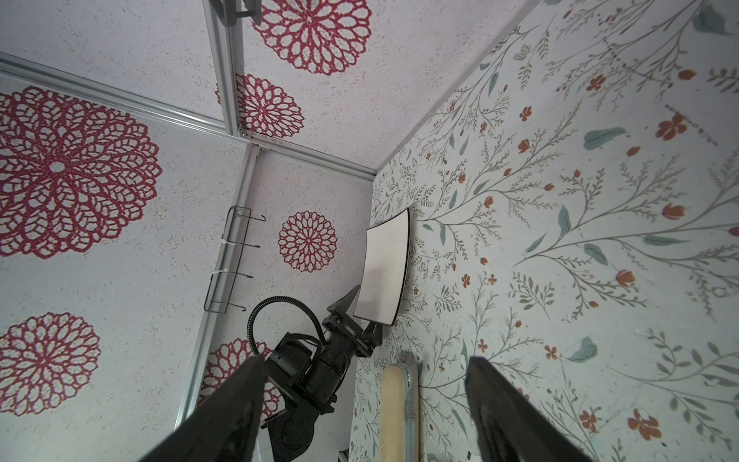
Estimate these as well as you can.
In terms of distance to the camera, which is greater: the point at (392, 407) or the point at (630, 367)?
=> The point at (392, 407)
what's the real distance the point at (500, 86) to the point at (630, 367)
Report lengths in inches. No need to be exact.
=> About 13 in
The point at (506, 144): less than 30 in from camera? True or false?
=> True
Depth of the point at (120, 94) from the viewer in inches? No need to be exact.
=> About 25 in
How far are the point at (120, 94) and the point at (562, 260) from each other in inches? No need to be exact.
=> About 37 in
